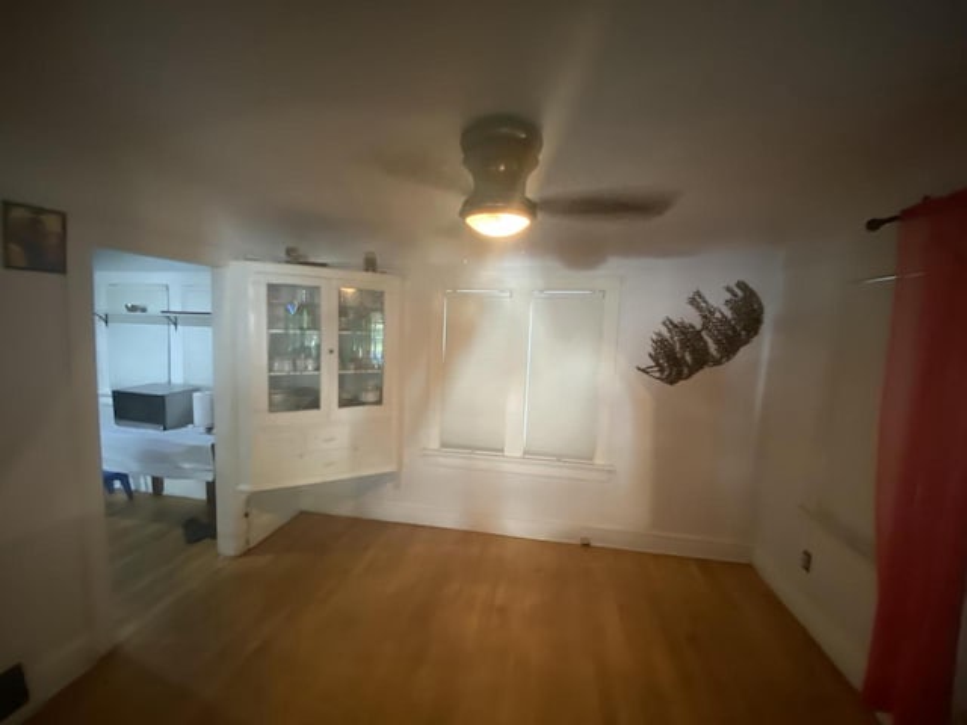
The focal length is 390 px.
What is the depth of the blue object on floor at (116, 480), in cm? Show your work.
Opposite edges: (103, 485), (131, 485)
Actual span: about 23.2 cm
Span in the image = 131 - 103 = 28 px
Depth = focal length * actual span / span in the image = 390 * 23.2 / 28 = 323.1 cm
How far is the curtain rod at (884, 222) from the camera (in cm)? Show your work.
Opposite edges: (865, 229), (899, 214)
Actual span: about 13.8 cm
Span in the image = sqrt((899 - 865)^2 + (229 - 214)^2) = 37 px
Depth = focal length * actual span / span in the image = 390 * 13.8 / 37 = 145.5 cm
